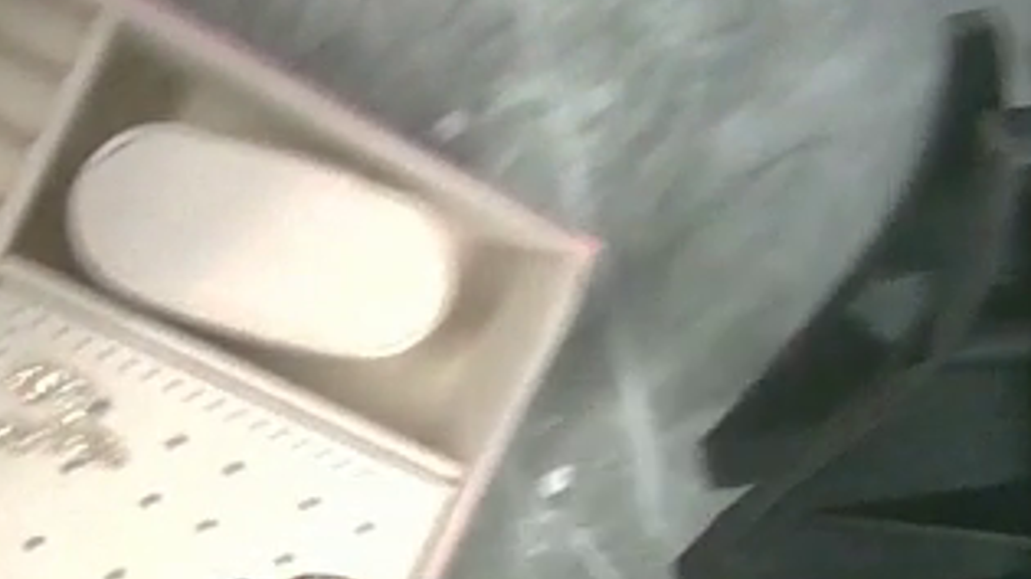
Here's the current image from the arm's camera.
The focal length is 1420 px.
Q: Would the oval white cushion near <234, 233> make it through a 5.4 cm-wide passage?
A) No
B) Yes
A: B)
